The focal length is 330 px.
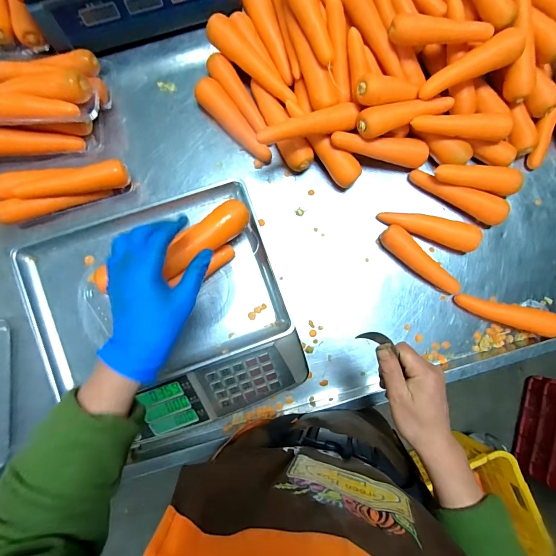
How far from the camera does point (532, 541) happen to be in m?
1.05

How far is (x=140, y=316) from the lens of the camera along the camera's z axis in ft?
1.09

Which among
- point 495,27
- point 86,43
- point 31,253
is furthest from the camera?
point 86,43

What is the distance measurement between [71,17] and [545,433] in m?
1.82

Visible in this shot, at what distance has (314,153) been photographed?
59.6 cm

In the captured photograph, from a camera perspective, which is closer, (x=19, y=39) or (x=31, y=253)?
(x=31, y=253)

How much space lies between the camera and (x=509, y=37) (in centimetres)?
53.3

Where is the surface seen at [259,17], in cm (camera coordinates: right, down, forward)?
(-3.0, -47.5, 62.6)

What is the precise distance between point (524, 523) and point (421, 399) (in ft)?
4.11

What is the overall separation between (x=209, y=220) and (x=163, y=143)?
0.908 feet

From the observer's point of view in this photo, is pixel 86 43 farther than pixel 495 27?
Yes

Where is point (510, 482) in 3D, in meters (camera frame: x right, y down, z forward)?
(0.839, 0.734, 1.100)

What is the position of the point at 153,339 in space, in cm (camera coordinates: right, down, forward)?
(-12.1, 6.1, 33.2)

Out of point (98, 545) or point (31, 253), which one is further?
point (31, 253)

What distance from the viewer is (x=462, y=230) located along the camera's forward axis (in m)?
0.58

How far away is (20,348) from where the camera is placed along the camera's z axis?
0.60 meters

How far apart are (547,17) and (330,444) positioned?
757mm

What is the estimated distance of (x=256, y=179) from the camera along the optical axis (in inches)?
24.68

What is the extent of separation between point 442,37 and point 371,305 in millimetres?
457

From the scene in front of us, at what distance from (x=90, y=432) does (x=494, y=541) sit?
1.285 ft

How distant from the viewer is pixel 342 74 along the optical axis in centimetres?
56.9

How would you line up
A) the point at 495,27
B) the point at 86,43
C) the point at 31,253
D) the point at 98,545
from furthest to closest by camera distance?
the point at 86,43 > the point at 495,27 > the point at 31,253 > the point at 98,545

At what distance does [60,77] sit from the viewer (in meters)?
0.55
